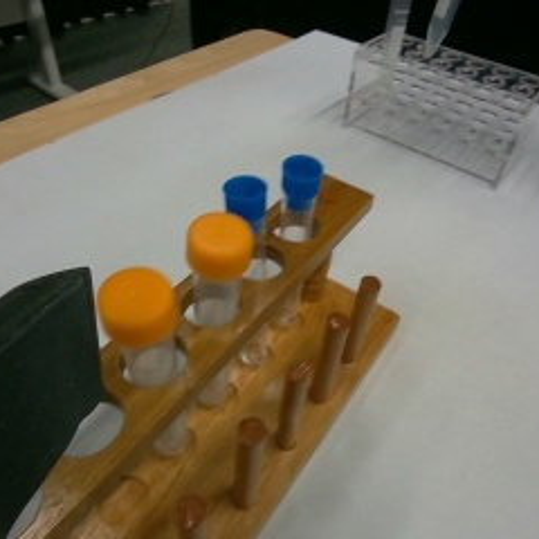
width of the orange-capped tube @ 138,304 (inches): 0.7
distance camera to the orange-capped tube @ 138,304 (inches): 5.1
